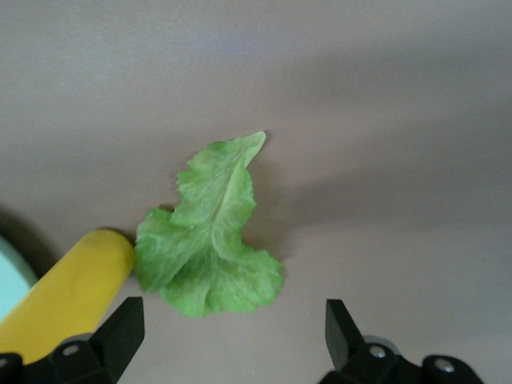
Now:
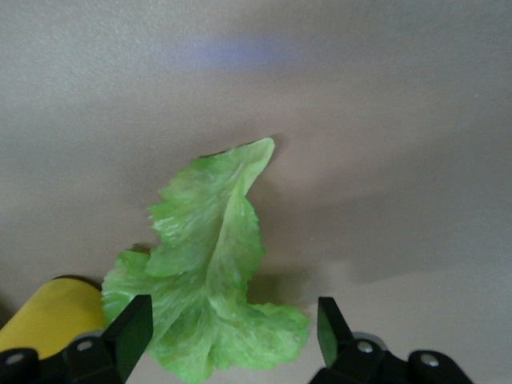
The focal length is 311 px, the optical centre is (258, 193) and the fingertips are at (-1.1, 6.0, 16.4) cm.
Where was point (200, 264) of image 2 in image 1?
[208, 218]
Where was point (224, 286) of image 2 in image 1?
[225, 233]
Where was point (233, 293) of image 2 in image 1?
[231, 238]
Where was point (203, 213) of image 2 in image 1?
[214, 181]
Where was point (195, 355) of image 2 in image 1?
[197, 293]
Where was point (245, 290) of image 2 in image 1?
[240, 234]
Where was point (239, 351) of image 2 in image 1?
[230, 294]
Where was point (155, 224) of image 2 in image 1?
[180, 187]
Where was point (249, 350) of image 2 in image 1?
[237, 292]
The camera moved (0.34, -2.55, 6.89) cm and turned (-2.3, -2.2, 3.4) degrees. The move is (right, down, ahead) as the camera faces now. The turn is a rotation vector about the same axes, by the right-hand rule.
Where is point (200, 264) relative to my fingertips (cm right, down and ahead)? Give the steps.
Match in image 1: (208, 218)
Lens distortion: small
Corrected for the turn = (208, 218) rotated by (2.3, 2.2, -3.4) degrees = (221, 208)
Disparity in y = 208 - 264 = -56 px
Pixels from centre = 208 - 193 = 15 px
Depth = (focal length * move down - pixels from centre * move ahead) / disparity = (311 * (-2.55) - 15 * 6.89) / (-56) = (-793.05 - 103.35) / (-56) = -896.4 / (-56) = 16.0 cm
Right of the camera = (x - centre x) * depth / focal length = (200 - 258) * 16.0 / 311 = -3.0 cm
Down from the camera = (y - centre y) * depth / focal length = (264 - 193) * 16.0 / 311 = 3.7 cm
From the fingertips = (right, down, depth) - fingertips = (-3.0, 3.7, 16.0) - (-1.1, 6.0, 16.4) = (-1.9, -2.3, -0.4) cm
Between the fingers? no
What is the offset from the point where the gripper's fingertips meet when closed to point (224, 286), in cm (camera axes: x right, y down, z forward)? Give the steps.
Match in image 1: (225, 233)
Lens distortion: small
Corrected for the turn = (225, 233) rotated by (2.3, 2.2, -3.4) degrees = (239, 222)
Disparity in y = 222 - 286 = -64 px
Pixels from centre = 222 - 193 = 29 px
Depth = (focal length * move down - pixels from centre * move ahead) / disparity = (311 * (-2.55) - 29 * 6.89) / (-64) = (-793.05 - 199.81) / (-64) = -992.86 / (-64) = 15.5 cm
Right of the camera = (x - centre x) * depth / focal length = (224 - 258) * 15.5 / 311 = -1.7 cm
Down from the camera = (y - centre y) * depth / focal length = (286 - 193) * 15.5 / 311 = 4.6 cm
From the fingertips = (right, down, depth) - fingertips = (-1.7, 4.6, 15.5) - (-1.1, 6.0, 16.4) = (-0.6, -1.4, -0.9) cm
Between the fingers? maybe
